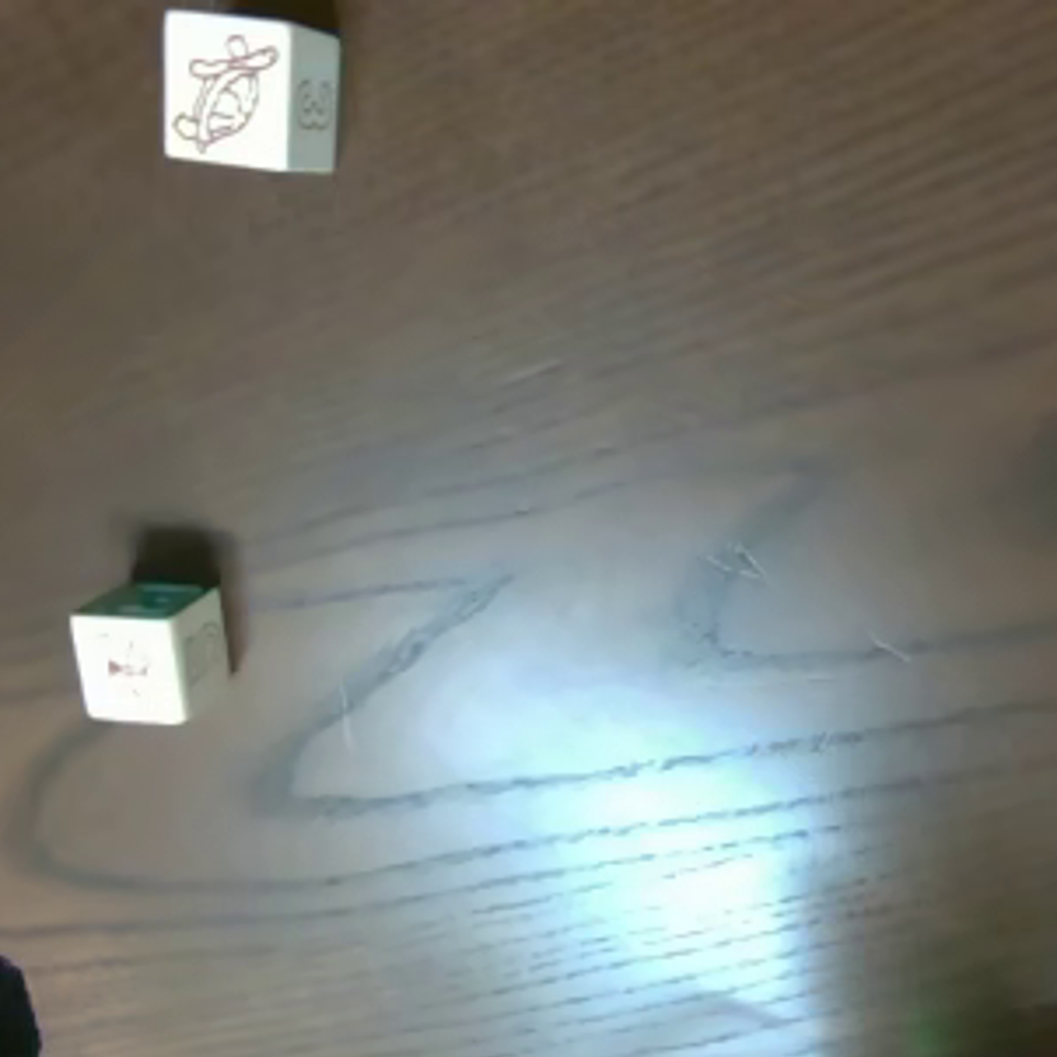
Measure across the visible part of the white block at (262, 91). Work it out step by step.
Actual size ~ 3.8 cm
Edge pixels: (166, 91), (337, 91)
Apparent size = 337 - 166 = 171 px
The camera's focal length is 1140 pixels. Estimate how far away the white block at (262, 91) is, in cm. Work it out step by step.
Distance = focal length * actual size / apparent size = 1140 * 3.8 / 171 = 25.3 cm
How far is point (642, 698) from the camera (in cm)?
31.0
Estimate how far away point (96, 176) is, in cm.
28.9
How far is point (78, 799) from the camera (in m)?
0.36
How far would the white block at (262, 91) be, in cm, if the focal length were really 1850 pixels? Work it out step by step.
Distance = focal length * actual size / apparent size = 1850 * 3.8 / 171 = 41.1 cm
